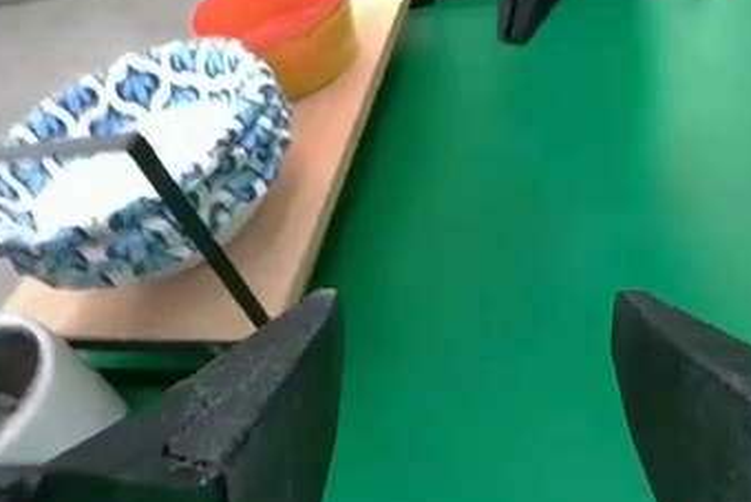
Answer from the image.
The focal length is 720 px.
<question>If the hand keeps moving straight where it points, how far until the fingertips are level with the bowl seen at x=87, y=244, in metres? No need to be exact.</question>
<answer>approximately 0.22 m</answer>
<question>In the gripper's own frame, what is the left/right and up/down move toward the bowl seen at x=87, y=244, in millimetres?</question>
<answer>left: 169 mm, then down: 84 mm</answer>
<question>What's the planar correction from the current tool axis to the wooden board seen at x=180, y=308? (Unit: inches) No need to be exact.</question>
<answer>left: 5 in, then down: 5 in</answer>
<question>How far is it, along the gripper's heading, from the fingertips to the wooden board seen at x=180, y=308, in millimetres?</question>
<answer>approximately 247 mm</answer>
